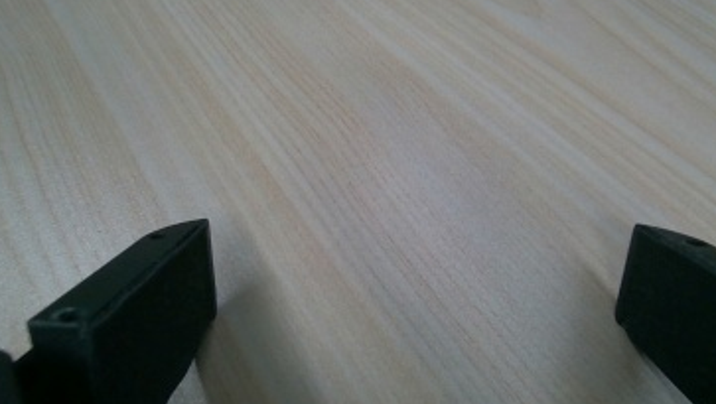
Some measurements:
**Question:** how far away is the spot at [490, 140] from the camera in this shot
In centimetres, please. Digits only.
**Answer:** 11.8

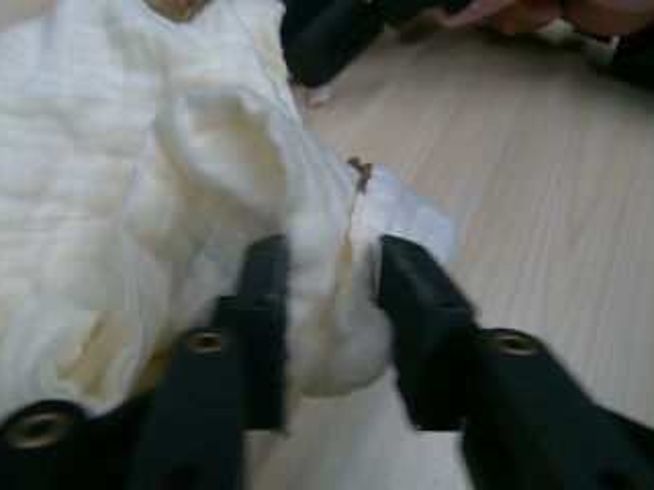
**Question:** how far away is the spot at [477, 56] from the camera in this shot
In centimetres, please. Digits only.
**Answer:** 24.1

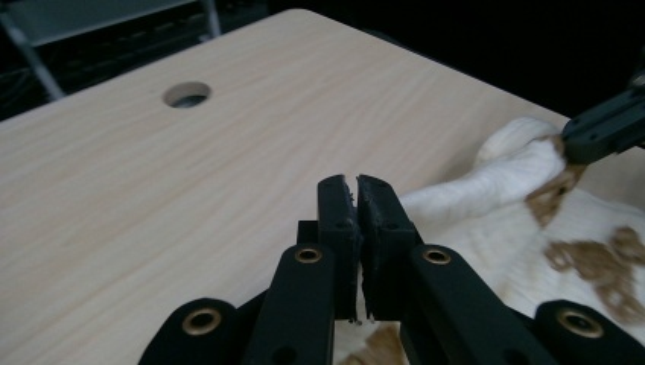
**Question:** how far away is the spot at [460, 301] from the camera in this shot
In centimetres, please. Digits only.
**Answer:** 5.7

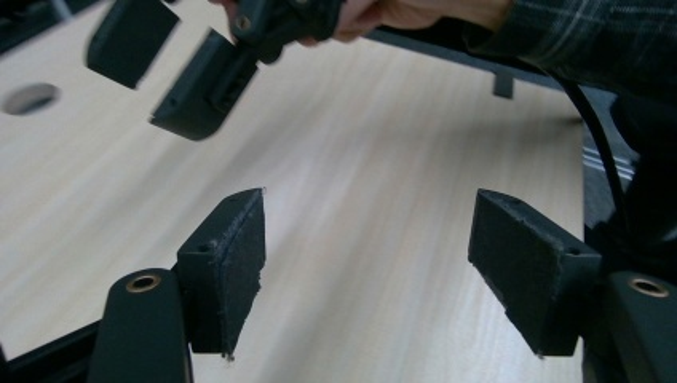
**Question:** how far away is the spot at [534, 246] from the camera in this shot
In centimetres, please. Digits only.
**Answer:** 7.5

